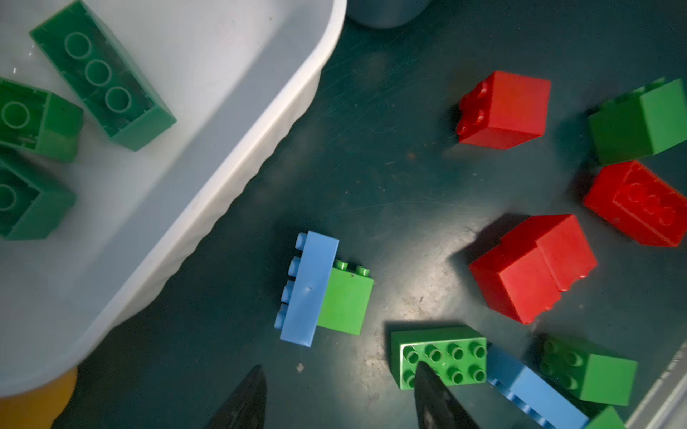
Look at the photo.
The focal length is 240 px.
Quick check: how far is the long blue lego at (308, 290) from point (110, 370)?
around 15.0 centimetres
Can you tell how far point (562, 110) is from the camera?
around 18.7 centimetres
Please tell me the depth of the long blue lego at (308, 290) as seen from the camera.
around 14.6 centimetres
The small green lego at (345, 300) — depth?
around 16.3 centimetres
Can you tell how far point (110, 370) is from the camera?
around 16.4 centimetres
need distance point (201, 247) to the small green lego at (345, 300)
around 10.4 centimetres
